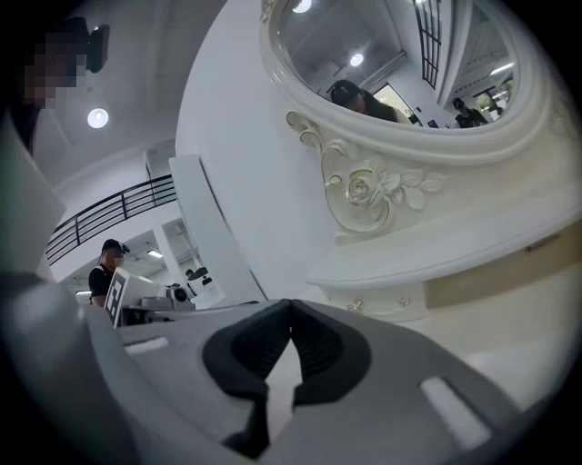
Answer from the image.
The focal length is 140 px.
> distance from camera to the spot at (321, 117), in cm? Tell me briefly.
That's 20.7 centimetres.
> which one closer to camera, the spot at (316, 244) or the spot at (175, 215)? Tell me briefly.
That would be the spot at (316, 244).
> How much farther from the viewer is the spot at (291, 196) than the spot at (343, 215), in cm? Tell me briefly.
That's about 13.8 centimetres.
> Next: the spot at (250, 169) or the spot at (223, 141), which is closer to the camera? Tell me briefly.
The spot at (250, 169) is nearer the lens.
> How far off is the spot at (223, 141) from the spot at (316, 244), in cm? Tell me briefly.
Approximately 69.3 centimetres.
> I'd like to know the distance between the spot at (250, 169) and the spot at (343, 215). I need it in cm. Tell me briefly.
My estimate is 42.4 centimetres.
